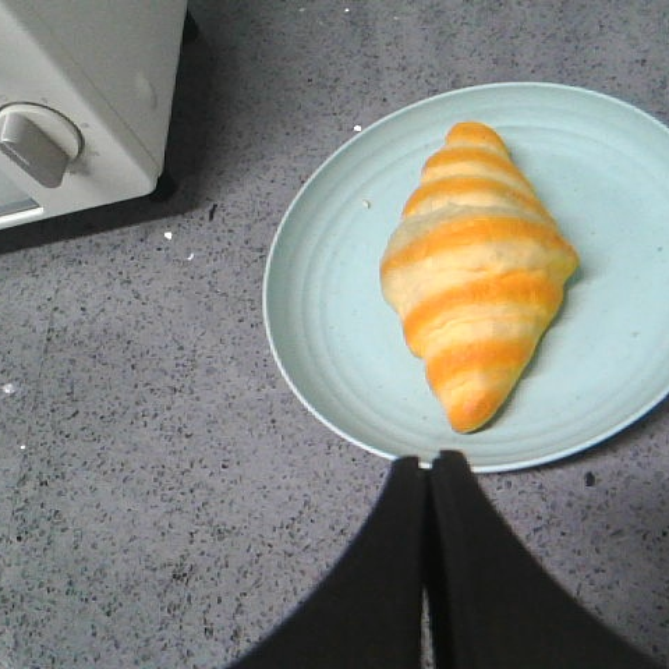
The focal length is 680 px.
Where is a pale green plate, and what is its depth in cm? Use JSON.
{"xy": [639, 321], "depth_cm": 29.0}
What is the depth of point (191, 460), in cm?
30.5
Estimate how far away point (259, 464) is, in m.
0.297
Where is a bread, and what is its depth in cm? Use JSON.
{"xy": [478, 272], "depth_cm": 27.0}
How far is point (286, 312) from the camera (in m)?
0.314
